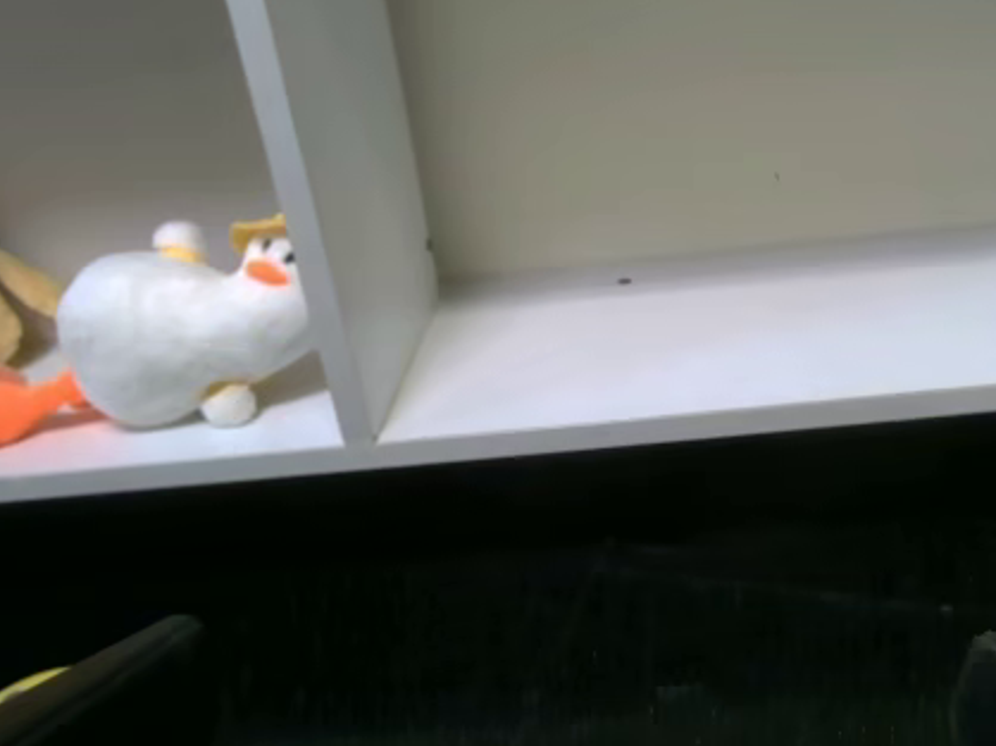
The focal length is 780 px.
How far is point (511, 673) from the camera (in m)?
0.315
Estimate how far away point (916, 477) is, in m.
0.387
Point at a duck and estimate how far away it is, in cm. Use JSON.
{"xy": [175, 330], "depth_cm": 31.7}
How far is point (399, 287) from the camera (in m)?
0.367
